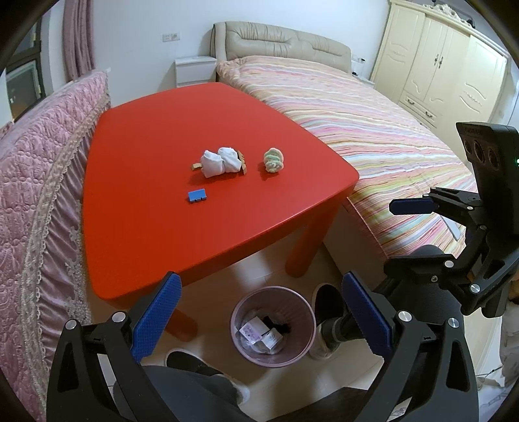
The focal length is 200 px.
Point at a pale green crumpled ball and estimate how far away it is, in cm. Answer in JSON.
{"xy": [274, 160], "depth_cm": 32.7}
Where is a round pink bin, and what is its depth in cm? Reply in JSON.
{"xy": [273, 326], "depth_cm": 57.4}
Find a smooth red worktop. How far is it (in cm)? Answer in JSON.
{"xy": [136, 195], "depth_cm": 27.5}
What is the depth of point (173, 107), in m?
0.488
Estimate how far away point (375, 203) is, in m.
0.446
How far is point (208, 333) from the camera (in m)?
0.562
